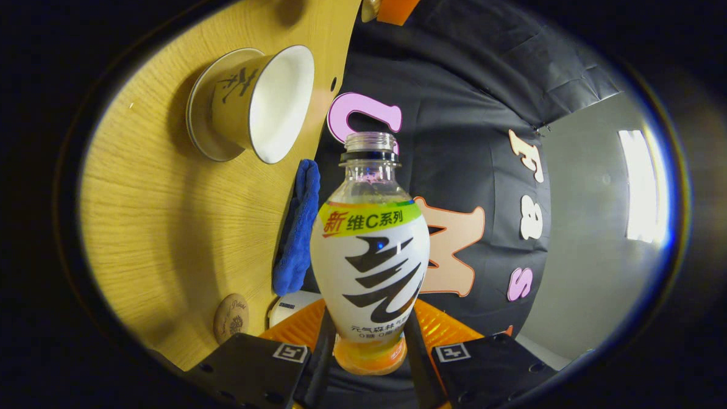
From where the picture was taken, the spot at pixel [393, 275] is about 7.8 cm away.
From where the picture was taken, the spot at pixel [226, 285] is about 18.3 cm away.
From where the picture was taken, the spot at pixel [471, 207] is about 70.4 cm away.
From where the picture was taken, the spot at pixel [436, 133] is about 71.7 cm away.
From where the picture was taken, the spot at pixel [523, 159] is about 78.4 cm away.
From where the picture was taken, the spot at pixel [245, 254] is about 24.5 cm away.
